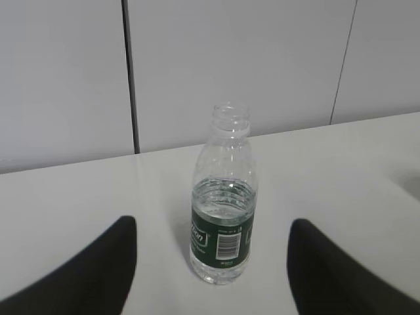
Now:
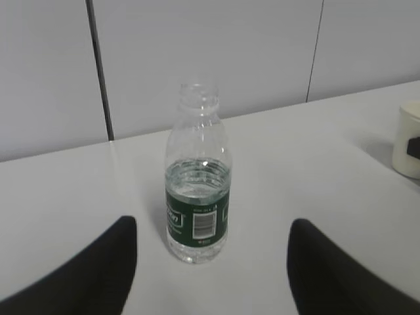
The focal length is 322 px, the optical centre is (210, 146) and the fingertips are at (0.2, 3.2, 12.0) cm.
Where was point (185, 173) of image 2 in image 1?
[211, 192]
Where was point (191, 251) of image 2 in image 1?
[212, 271]
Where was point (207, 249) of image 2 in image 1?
[228, 270]
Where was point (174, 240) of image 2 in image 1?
[196, 259]
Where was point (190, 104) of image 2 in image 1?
[222, 126]
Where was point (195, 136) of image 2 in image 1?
[224, 157]
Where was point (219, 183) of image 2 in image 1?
[243, 204]
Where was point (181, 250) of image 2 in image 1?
[202, 269]
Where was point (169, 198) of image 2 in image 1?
[195, 216]
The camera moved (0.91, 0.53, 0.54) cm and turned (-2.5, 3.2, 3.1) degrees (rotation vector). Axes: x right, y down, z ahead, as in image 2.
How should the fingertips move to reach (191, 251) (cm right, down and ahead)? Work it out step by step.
Match in image 1: (212, 271)
Lens distortion: small
With the camera's turn undone = (212, 271) rotated by (2.5, -3.2, -3.1) degrees = (200, 255)
Disparity in x = 200 − 191 = 9 px, too small to triangulate
Depth ≈ 29.6 cm
Right of the camera = (x − centre x) × depth / focal length = (191 − 210) × 29.6 / 322 = -1.7 cm
Down from the camera = (y − centre y) × depth / focal length = (251 − 146) × 29.6 / 322 = 9.7 cm
Offset = (right, down, depth) − fingertips = (-1.7, 9.7, 29.6) − (0.2, 3.2, 12.0) = (-1.9, 6.5, 17.6) cm
Between the fingers? no
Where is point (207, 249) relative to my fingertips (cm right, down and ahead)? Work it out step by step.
Match in image 1: (228, 270)
Lens distortion: small
With the camera's turn undone = (228, 270) rotated by (2.5, -3.2, -3.1) degrees = (216, 253)
Disparity in x = 216 − 207 = 9 px, too small to triangulate
Depth ≈ 29.5 cm
Right of the camera = (x − centre x) × depth / focal length = (207 − 210) × 29.5 / 322 = -0.3 cm
Down from the camera = (y − centre y) × depth / focal length = (249 − 146) × 29.5 / 322 = 9.4 cm
Offset = (right, down, depth) − fingertips = (-0.3, 9.4, 29.5) − (0.2, 3.2, 12.0) = (-0.5, 6.2, 17.5) cm
Between the fingers? no
